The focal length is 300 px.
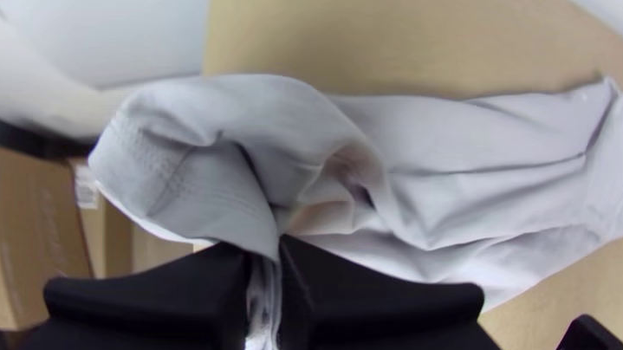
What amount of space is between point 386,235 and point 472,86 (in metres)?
0.168

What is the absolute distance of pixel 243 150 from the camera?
11.2 centimetres

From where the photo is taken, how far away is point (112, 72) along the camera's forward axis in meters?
0.518

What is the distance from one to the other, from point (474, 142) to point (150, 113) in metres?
0.232

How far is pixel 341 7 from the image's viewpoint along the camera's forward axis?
250 mm

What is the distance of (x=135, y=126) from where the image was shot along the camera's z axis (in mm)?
97

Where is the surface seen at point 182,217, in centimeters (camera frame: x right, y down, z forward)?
(-4.4, 1.5, 9.5)

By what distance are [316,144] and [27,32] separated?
0.573 metres

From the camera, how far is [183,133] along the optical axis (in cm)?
10.1

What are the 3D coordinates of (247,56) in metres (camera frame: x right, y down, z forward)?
(-0.052, -0.099, 0.233)

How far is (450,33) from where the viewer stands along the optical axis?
0.840ft

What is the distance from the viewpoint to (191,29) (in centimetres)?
43.3

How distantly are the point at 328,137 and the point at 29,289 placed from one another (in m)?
0.849

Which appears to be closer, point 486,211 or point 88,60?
point 486,211

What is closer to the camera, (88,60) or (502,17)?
(502,17)

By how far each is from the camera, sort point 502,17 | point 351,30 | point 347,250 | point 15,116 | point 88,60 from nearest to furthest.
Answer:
point 347,250
point 351,30
point 502,17
point 88,60
point 15,116

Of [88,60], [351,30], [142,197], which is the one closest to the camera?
[142,197]

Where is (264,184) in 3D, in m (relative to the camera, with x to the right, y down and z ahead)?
(-0.018, 0.004, 0.115)

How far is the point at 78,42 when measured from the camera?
1.257ft

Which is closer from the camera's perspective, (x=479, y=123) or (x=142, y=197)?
(x=142, y=197)

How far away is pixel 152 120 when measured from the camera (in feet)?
0.322

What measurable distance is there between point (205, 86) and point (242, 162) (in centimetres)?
3.2

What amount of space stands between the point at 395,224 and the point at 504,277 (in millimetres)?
126
